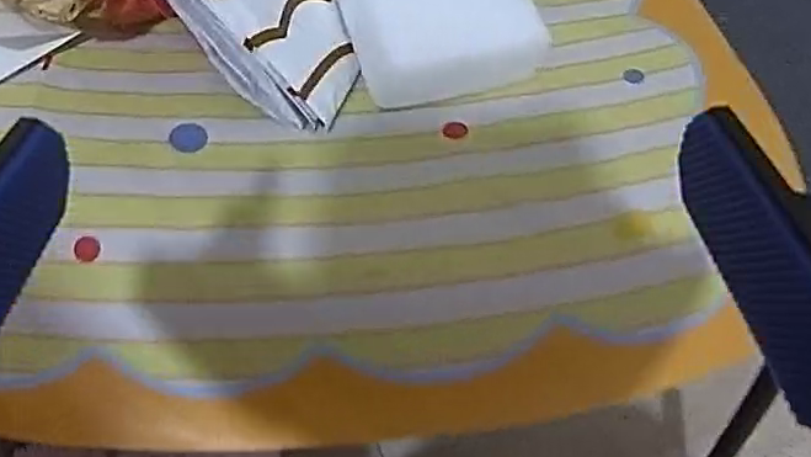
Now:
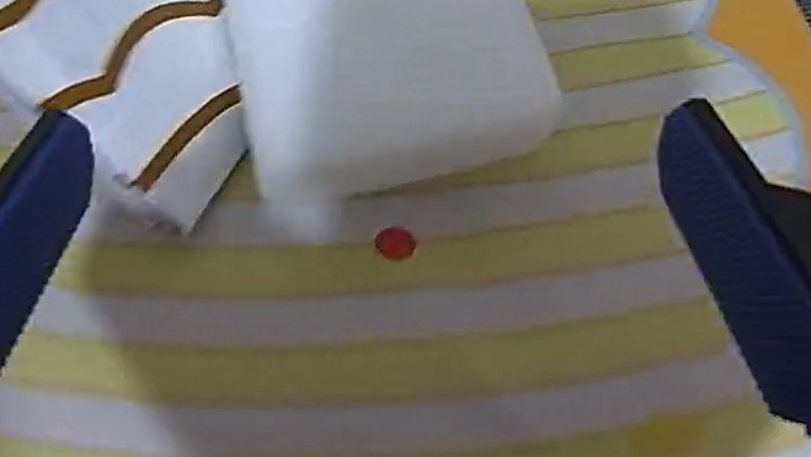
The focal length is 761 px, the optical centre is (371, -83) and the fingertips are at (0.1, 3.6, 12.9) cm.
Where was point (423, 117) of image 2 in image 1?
[470, 48]
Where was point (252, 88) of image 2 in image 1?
[362, 40]
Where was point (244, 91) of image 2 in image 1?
[355, 44]
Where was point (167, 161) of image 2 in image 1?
[314, 83]
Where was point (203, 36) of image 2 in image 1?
[325, 12]
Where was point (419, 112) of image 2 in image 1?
[467, 46]
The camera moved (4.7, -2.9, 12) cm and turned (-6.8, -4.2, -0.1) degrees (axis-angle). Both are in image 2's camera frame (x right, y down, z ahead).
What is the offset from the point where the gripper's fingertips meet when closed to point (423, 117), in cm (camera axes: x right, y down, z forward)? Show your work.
In image 1: (470, 48)
Lens distortion: small
Corrected for the turn = (470, 48) rotated by (6.8, 4.2, 0.1) degrees = (526, -42)
Shift in y = -42 − 117 = -159 px
Pixels from centre = -42 − (-83) = 41 px
Depth = (focal length × move down − pixels from centre × move ahead) / shift = (761 × (-2.9) − 41 × 12) / (-159) = (-2206.9 − 492) / (-159) = -2698.9 / (-159) = 17.0 cm
Right of the camera = (x − centre x) × depth / focal length = (423 − 371) × 17.0 / 761 = 1.2 cm
Down from the camera = (y − centre y) × depth / focal length = (117 − (-83)) × 17.0 / 761 = 4.5 cm
Offset = (right, down, depth) − fingertips = (1.2, 4.5, 17.0) − (0.1, 3.6, 12.9) = (1.1, 0.9, 4.1) cm
Between the fingers? no
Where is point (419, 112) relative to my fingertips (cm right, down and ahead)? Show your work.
In image 1: (467, 46)
Lens distortion: small
Corrected for the turn = (467, 46) rotated by (6.8, 4.2, 0.1) degrees = (523, -44)
Shift in y = -44 − 112 = -156 px
Pixels from centre = -44 − (-83) = 39 px
Depth = (focal length × move down − pixels from centre × move ahead) / shift = (761 × (-2.9) − 39 × 12) / (-156) = (-2206.9 − 468) / (-156) = -2674.9 / (-156) = 17.1 cm
Right of the camera = (x − centre x) × depth / focal length = (419 − 371) × 17.1 / 761 = 1.1 cm
Down from the camera = (y − centre y) × depth / focal length = (112 − (-83)) × 17.1 / 761 = 4.4 cm
Offset = (right, down, depth) − fingertips = (1.1, 4.4, 17.1) − (0.1, 3.6, 12.9) = (1.0, 0.8, 4.2) cm
Between the fingers? no
